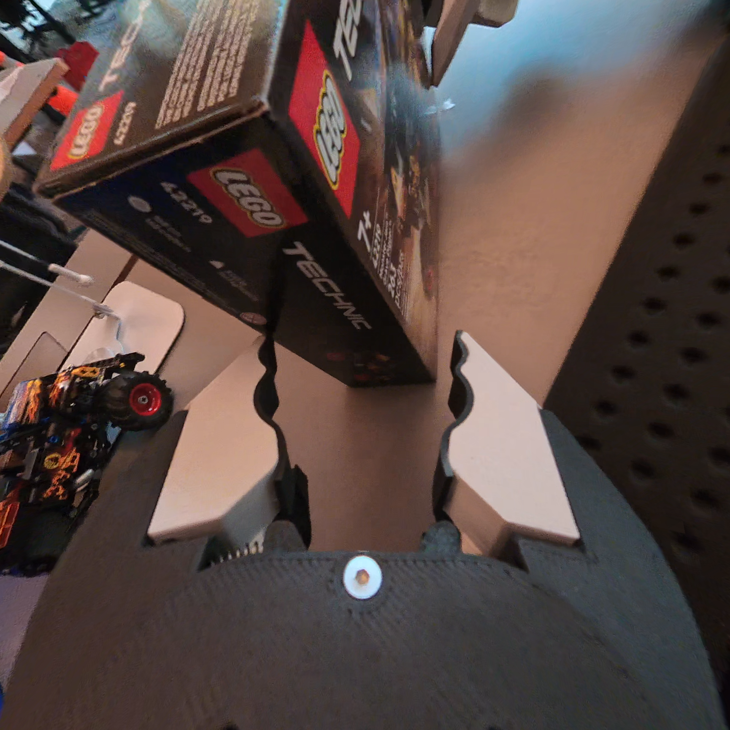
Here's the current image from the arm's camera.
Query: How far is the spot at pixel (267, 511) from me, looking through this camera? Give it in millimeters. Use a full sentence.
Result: As far as I can tell, the spot at pixel (267, 511) is 70 millimeters from the camera.
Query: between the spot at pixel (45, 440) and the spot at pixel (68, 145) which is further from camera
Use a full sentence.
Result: Of the two, the spot at pixel (45, 440) and the spot at pixel (68, 145), the farther is the spot at pixel (45, 440).
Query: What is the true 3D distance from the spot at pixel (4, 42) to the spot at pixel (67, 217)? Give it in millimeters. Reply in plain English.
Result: Straight-line distance, the spot at pixel (4, 42) to the spot at pixel (67, 217): 2952 millimeters.
